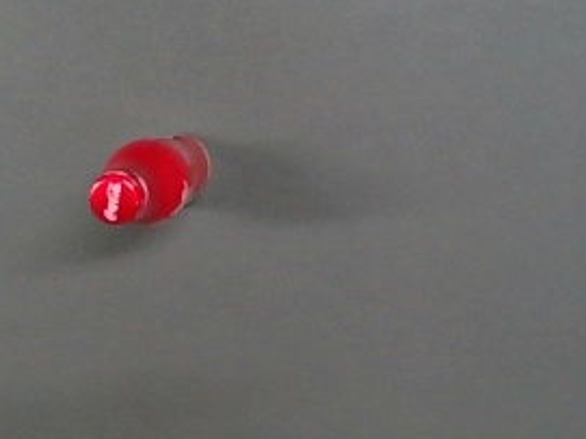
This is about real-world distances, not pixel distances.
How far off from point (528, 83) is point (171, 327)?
320 millimetres

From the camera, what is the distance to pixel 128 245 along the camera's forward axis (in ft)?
2.05

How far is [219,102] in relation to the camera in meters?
0.61

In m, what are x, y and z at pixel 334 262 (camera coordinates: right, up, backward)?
(0.030, -0.033, -0.626)

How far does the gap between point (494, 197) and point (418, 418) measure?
17.9 centimetres

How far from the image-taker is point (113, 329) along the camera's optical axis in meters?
0.63

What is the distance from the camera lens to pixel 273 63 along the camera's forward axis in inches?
23.90

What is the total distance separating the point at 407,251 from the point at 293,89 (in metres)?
0.15

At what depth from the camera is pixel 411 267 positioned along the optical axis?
0.63 m

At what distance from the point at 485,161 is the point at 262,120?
0.17 m

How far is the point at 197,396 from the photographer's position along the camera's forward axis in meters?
0.64

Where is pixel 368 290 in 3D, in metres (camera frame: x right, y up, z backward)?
(0.057, -0.054, -0.630)

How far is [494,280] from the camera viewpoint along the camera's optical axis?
0.63 meters

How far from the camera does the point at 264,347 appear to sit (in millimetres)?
635

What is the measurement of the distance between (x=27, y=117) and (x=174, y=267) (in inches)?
6.09

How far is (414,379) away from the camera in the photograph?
2.097 ft

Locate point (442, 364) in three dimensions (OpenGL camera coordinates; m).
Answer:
(0.114, -0.111, -0.638)

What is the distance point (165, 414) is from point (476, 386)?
0.791ft
